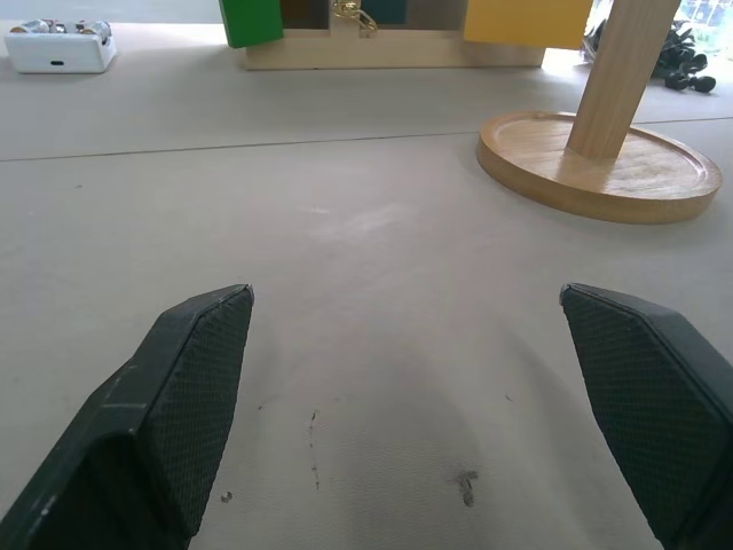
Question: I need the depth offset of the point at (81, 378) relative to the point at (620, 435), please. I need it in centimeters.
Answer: Roughly 4.4cm farther from the camera.

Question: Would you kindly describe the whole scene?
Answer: Two gripper fingers reach in from the lower corners over a mostly clear, pale surface with some marks on it. Further back are a round wooden base with a post, a wooden-framed object with coloured panels, and a small white item at the upper left. Some dark, rounded objects sit near the bright area at the upper right.

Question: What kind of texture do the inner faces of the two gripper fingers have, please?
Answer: A fine, grid-like texture

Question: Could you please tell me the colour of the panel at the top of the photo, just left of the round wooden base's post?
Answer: Yellow-orange

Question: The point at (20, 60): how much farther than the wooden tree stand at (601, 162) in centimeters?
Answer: The point at (20, 60) sits 8.4cm further back.

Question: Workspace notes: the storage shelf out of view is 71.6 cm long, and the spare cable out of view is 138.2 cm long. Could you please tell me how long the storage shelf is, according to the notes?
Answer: 71.6 cm

